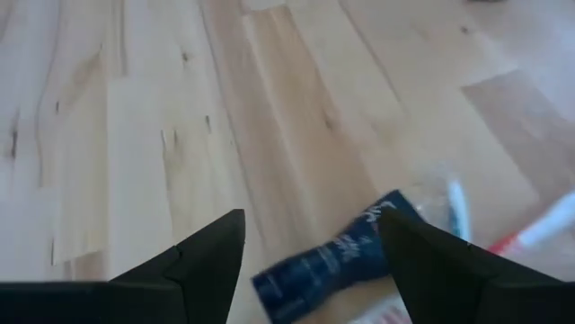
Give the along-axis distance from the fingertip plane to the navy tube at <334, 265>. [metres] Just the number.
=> 0.021
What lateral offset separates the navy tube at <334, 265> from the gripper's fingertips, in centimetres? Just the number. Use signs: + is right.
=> +1.2
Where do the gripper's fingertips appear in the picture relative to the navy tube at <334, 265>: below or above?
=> above
